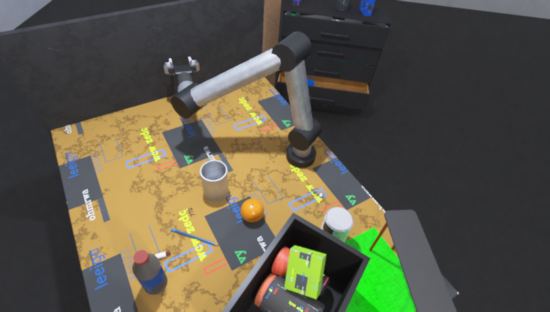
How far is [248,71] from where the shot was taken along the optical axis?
0.890 metres

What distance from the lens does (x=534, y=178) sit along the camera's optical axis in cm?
207.4

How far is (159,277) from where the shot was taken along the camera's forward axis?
76.7cm

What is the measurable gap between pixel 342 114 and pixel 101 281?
1.885 meters

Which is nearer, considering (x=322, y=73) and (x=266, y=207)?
(x=266, y=207)

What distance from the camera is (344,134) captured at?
2222mm

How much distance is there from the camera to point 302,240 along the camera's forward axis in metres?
0.826

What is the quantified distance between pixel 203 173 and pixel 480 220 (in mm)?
1639

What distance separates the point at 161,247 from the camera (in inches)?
34.99

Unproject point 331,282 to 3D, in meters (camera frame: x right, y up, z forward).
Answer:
(0.145, -0.326, 0.853)

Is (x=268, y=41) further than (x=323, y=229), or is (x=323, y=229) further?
(x=268, y=41)

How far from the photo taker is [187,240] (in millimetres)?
908

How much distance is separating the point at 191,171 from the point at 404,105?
1914 millimetres

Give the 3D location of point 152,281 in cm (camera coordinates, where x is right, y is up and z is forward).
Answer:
(-27.9, -28.5, 75.2)

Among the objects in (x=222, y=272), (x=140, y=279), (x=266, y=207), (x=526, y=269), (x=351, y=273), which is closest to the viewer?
(x=140, y=279)

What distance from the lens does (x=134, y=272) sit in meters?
0.729

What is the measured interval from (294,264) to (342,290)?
0.229 meters
